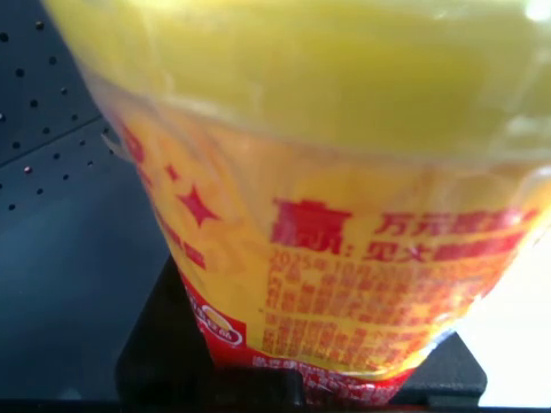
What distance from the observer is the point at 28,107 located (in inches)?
10.32

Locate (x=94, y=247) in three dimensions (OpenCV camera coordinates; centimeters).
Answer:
(-14.6, 3.3, 29.1)

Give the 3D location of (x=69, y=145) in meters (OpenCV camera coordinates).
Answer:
(-0.175, -0.052, 0.304)

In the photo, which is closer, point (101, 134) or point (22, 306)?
point (22, 306)

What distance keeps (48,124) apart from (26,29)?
0.07 m

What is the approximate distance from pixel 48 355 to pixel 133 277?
0.248ft

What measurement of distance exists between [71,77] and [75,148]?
0.202 ft

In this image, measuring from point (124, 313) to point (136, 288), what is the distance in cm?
2.2

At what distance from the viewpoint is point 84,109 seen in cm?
30.0

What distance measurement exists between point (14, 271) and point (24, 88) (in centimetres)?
13.5

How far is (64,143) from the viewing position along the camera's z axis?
30.0 cm

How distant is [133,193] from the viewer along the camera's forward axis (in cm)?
33.7

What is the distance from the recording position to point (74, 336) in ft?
0.78

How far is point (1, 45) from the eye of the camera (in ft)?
0.75

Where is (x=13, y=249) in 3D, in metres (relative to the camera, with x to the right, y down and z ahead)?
(-0.206, 0.034, 0.276)

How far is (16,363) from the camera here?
22.3cm

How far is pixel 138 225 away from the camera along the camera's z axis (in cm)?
31.3

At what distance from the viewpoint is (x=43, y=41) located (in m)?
0.25

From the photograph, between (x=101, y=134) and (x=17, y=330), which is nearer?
(x=17, y=330)

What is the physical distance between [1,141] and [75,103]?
6.2 centimetres
